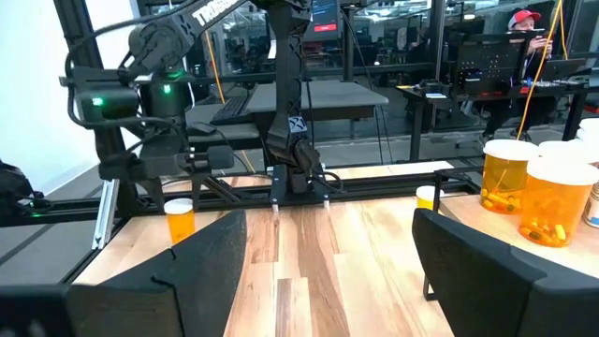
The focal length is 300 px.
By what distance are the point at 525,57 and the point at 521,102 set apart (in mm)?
374

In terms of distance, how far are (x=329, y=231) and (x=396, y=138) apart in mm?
3130

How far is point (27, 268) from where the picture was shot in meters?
0.486

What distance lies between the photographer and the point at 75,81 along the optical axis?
1.165 ft

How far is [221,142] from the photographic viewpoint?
0.943 metres

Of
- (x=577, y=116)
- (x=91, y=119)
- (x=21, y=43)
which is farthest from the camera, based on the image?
(x=577, y=116)

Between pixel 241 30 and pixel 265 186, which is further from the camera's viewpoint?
pixel 241 30

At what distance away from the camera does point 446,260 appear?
3.30 inches

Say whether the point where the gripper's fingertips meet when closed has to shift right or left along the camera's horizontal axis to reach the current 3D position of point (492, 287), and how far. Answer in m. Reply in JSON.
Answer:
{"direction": "right", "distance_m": 0.031}

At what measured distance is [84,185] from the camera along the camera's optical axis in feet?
8.429

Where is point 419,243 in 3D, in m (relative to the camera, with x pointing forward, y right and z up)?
(0.100, 0.038, -0.025)

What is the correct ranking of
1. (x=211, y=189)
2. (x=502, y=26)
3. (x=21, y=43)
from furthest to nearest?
(x=502, y=26) > (x=21, y=43) > (x=211, y=189)

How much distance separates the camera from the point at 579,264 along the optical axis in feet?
0.755

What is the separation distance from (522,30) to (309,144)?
2088mm

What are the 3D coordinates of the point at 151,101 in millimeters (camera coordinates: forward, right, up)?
(396, -203, 87)

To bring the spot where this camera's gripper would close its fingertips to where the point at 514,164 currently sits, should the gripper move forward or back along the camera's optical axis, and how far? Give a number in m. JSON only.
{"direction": "forward", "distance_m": 0.171}

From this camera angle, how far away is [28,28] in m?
2.167

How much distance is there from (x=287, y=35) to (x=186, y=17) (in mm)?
194

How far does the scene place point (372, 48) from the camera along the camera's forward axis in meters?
3.326

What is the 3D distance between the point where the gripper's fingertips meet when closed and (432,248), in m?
0.034

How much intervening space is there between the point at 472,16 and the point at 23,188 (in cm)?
388.5

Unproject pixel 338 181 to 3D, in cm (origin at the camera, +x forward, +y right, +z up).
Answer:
(67.6, 7.4, -3.0)

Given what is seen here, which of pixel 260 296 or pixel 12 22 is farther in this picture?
pixel 12 22

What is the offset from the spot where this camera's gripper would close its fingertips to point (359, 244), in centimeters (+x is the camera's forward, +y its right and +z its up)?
(39.1, 8.0, -10.9)

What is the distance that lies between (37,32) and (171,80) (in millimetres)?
2744

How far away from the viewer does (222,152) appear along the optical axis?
1.474 ft

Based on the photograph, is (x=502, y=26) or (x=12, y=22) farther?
(x=502, y=26)
